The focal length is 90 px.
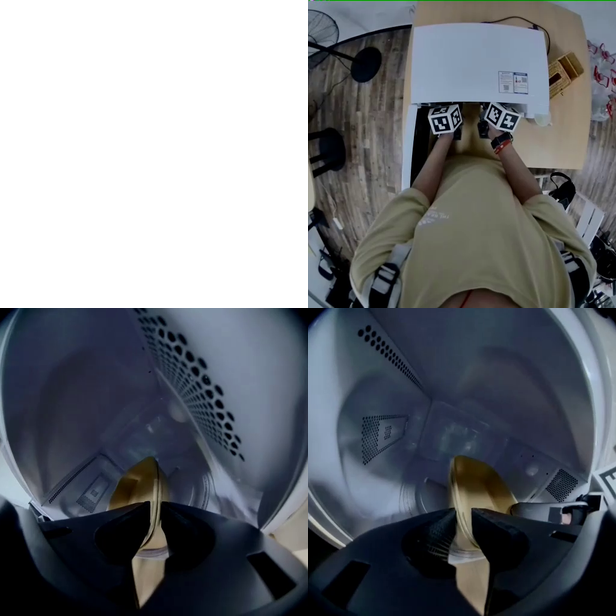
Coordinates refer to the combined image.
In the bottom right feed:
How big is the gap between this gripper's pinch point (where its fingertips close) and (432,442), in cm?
22.0

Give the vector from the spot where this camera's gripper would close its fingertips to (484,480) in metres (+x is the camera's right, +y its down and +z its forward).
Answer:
(0.041, -0.011, 0.095)

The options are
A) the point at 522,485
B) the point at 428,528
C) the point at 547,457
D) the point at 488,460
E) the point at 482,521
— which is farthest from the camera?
the point at 488,460

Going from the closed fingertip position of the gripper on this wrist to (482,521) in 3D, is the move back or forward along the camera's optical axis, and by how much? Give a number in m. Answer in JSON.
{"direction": "back", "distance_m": 0.032}

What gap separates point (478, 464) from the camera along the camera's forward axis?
7.88 inches

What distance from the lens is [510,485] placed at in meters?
0.262

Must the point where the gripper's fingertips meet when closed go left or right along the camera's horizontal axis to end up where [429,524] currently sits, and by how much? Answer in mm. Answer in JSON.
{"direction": "left", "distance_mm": 37}

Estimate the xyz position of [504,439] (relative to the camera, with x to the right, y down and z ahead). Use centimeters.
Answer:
(15.2, -8.2, 30.4)

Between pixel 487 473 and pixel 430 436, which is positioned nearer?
pixel 487 473

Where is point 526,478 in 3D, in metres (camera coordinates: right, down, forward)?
(0.182, 0.047, 0.221)

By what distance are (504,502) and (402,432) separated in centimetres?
25.2

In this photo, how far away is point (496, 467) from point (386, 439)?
0.339m

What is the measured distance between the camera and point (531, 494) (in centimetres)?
19.4

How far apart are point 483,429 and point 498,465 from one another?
0.489 ft

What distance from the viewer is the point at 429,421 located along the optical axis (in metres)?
0.239

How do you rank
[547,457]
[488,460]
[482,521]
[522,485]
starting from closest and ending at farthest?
[482,521] → [547,457] → [522,485] → [488,460]

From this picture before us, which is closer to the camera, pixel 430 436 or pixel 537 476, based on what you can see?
pixel 537 476

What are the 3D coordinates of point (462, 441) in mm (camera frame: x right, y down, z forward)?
(1, -66, 285)

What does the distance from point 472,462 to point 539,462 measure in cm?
18.4

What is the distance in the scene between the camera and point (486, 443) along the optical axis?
0.301 meters

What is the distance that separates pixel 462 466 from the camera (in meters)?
0.191

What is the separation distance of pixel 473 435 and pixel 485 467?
4.94 inches

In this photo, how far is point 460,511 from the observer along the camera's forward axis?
102mm

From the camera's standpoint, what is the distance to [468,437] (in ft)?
0.929

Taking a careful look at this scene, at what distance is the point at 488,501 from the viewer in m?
0.167

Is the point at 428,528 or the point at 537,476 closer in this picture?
the point at 428,528

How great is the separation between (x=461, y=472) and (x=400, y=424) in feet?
0.512
